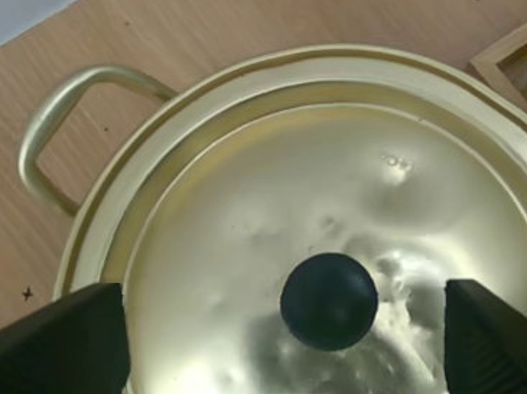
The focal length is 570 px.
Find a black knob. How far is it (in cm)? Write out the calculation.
Position in the image: (328, 303)
Edges: (295, 336), (363, 268)
Span in pixels = sqrt((363 - 295)**2 + (336 - 268)**2) = 96 px
True span ~ 2.4 cm
Distance = focal length * true span / span in pixels = 570 * 2.4 / 96 = 14.2 cm
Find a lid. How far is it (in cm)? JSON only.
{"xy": [377, 156], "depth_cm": 18.4}
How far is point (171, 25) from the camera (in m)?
0.278
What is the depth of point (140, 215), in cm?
18.0
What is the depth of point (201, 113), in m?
0.186
